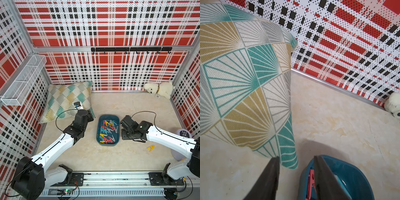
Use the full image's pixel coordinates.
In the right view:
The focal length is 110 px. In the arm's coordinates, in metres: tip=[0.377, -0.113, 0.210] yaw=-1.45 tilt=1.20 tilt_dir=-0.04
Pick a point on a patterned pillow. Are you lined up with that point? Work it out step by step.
Patterned pillow: pixel (211, 77)
Spot straight below the gripper: (260, 185)
Gap right in the image ≈ -0.109 m
Gap up in the image ≈ 0.099 m
Image right, in the arm's axes = (cos(yaw), sin(yaw)) = (cos(-1.45), sin(-1.45)) = (0.121, -0.993)
Image up, in the arm's axes = (-sin(yaw), cos(yaw)) = (0.993, 0.121)
Move = gap right × image right + gap up × image up = -0.109 × (0.121, -0.993) + 0.099 × (0.993, 0.121) = (0.085, 0.120) m
Target = tip + move = (0.377, -0.113) + (0.085, 0.120) = (0.462, 0.007) m
Distance to move = √(0.085² + 0.120²) = 0.147 m
Lined up (within 0.02 m)? 0.147 ≥ 0.02, so no
